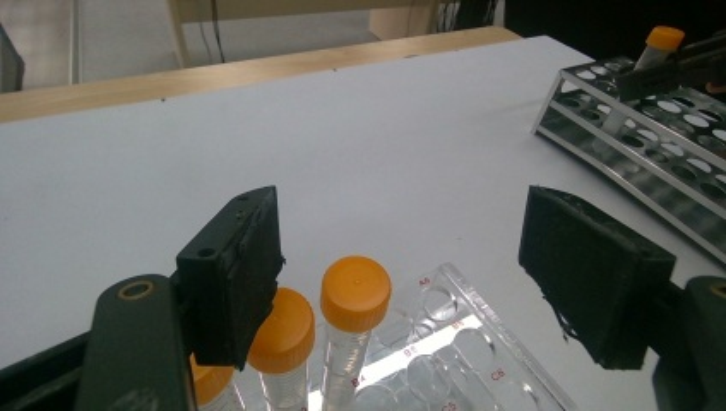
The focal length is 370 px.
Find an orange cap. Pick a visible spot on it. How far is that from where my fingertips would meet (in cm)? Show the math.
Where the fingertips would meet: pixel (396, 212), depth ≈ 11.2 cm
Orange cap: pixel (357, 279), depth ≈ 11.2 cm
Forward = object depth - fingertip depth = 11.2 - 11.2 = 0.0 cm
Right of the fingertips ≈ -1.2 cm
Down from the fingertips ≈ 2.0 cm
Total distance = √(forward² + right² + down²) = √(0.0² + (-1.2)² + 2.0²) = 2.3 cm
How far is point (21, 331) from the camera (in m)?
0.209
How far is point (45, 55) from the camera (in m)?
1.802
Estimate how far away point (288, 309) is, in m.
0.084
